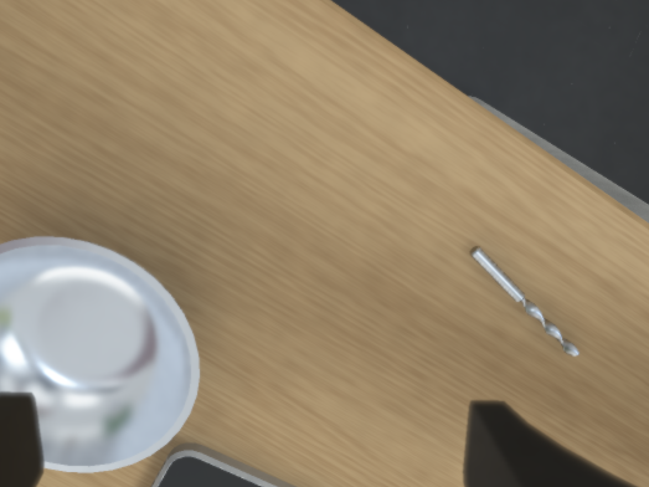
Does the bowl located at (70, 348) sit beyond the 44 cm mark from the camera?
nope
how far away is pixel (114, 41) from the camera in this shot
Approximately 21.9 cm.
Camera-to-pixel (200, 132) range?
I'd say 23.0 cm.
